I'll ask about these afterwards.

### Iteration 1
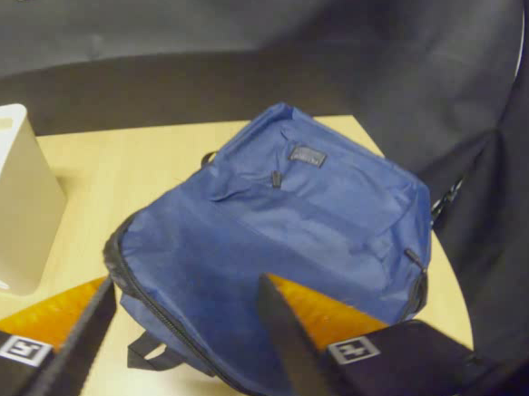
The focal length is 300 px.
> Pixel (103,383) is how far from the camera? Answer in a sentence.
The z-distance from the camera to pixel (103,383) is 10.0 in.
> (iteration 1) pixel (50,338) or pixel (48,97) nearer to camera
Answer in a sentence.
Looking at pixel (50,338) and pixel (48,97), the camera sits closer to pixel (50,338).
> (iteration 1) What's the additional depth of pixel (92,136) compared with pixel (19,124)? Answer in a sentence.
Taking pixel (19,124) as the reference, pixel (92,136) is farther away by 10.8 in.

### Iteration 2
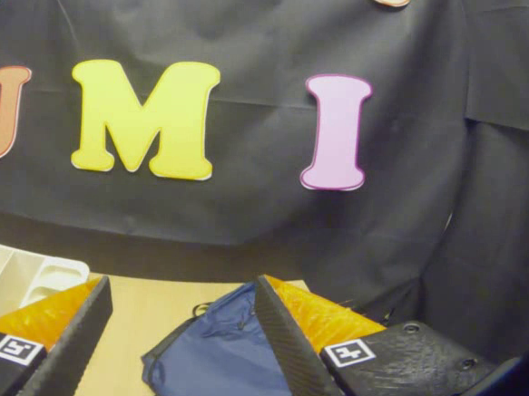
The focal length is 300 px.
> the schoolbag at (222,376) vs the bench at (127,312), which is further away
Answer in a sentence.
Between the schoolbag at (222,376) and the bench at (127,312), the one lying at greater depth is the bench.
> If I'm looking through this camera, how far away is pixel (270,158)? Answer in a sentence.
In camera coordinates, pixel (270,158) has a depth of 27.3 in.
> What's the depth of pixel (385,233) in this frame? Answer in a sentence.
Pixel (385,233) sits 33.1 in from the camera.
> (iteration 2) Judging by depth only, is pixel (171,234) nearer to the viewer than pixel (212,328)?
No

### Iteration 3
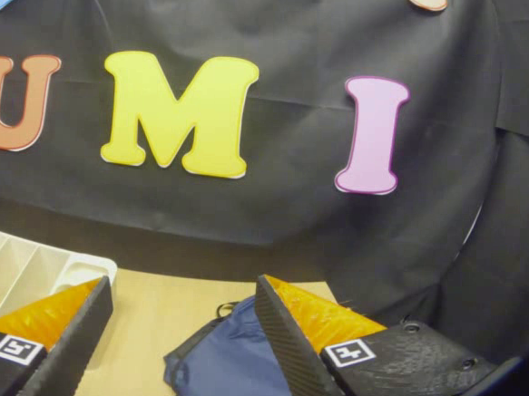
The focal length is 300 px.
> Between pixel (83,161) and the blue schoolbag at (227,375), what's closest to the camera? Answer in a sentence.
Between the blue schoolbag at (227,375) and pixel (83,161), the nearer to the camera turns out to be the blue schoolbag at (227,375).
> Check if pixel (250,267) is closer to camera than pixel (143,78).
No
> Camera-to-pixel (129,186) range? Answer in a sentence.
The distance between the lens and pixel (129,186) is 25.9 in.
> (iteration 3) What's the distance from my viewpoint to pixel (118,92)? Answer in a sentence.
Pixel (118,92) appears at a camera distance of 22.8 in.
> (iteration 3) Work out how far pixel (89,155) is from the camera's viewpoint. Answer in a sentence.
As far as I can tell, pixel (89,155) is 24.5 in from the camera.
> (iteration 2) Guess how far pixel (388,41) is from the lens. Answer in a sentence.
The distance from the camera to pixel (388,41) is 25.2 in.
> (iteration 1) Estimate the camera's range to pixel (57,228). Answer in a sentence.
Pixel (57,228) is at a depth of 15.2 in.
